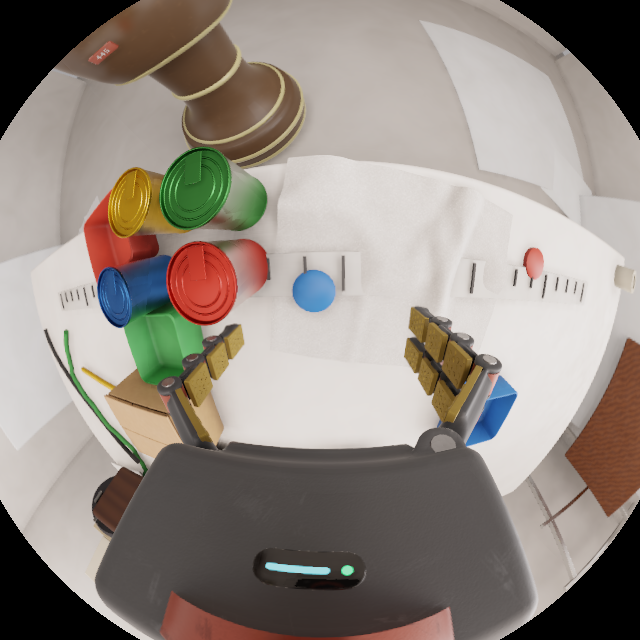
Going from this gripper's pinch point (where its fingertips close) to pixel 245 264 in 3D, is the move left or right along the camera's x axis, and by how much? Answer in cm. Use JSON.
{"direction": "left", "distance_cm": 6.0}

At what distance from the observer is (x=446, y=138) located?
26.01 inches

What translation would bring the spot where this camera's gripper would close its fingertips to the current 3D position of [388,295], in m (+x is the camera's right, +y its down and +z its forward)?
(0.067, -0.036, 0.051)

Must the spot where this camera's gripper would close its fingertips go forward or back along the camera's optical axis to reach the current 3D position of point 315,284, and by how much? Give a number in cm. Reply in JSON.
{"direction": "forward", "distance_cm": 4.3}

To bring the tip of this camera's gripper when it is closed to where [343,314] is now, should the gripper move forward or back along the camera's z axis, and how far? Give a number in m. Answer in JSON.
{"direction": "forward", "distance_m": 0.065}

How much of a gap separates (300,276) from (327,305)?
0.130 feet

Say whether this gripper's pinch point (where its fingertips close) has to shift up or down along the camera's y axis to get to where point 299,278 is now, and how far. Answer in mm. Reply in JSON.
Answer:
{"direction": "up", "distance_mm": 51}

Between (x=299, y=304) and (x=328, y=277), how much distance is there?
40 millimetres

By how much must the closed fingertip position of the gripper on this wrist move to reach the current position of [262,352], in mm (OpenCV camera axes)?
(-72, 28, 87)

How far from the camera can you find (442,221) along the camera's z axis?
188mm

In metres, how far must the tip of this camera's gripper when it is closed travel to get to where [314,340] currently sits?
0.08

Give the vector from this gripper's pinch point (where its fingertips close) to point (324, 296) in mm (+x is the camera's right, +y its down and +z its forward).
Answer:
(1, -34, 47)

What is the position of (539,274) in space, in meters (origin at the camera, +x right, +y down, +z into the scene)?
(0.294, -0.061, 0.187)

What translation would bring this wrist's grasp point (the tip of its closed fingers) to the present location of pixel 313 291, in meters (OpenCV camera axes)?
(-0.010, -0.038, 0.045)

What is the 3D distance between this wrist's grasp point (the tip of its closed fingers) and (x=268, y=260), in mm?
97

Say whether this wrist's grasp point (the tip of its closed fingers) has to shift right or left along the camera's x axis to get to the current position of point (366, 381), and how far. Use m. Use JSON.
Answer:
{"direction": "right", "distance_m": 0.054}

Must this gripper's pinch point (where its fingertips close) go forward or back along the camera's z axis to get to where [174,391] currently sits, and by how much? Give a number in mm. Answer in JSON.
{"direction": "back", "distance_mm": 80}

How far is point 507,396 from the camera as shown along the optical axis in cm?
23.1

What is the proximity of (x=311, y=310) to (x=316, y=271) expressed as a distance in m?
0.04

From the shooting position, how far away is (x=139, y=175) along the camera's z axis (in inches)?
4.30
